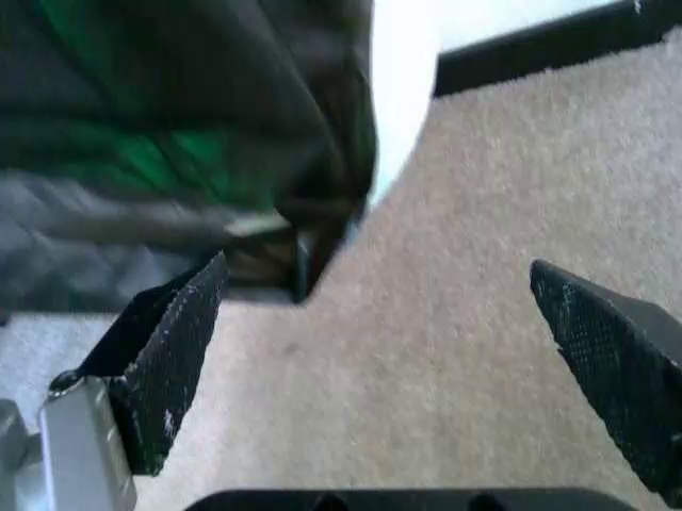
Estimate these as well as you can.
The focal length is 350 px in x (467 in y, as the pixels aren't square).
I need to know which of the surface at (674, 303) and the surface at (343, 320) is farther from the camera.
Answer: the surface at (343, 320)
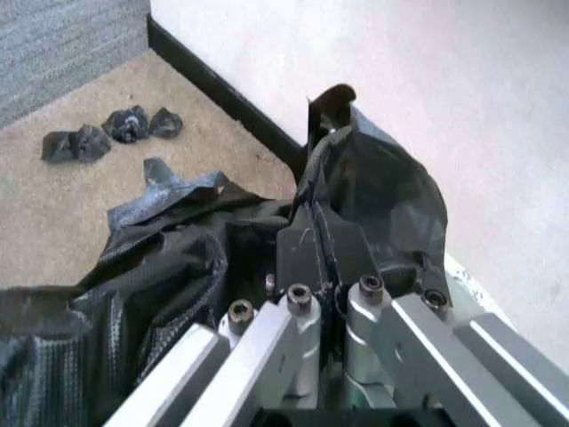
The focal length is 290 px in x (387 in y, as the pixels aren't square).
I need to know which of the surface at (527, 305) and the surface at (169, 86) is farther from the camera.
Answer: the surface at (169, 86)
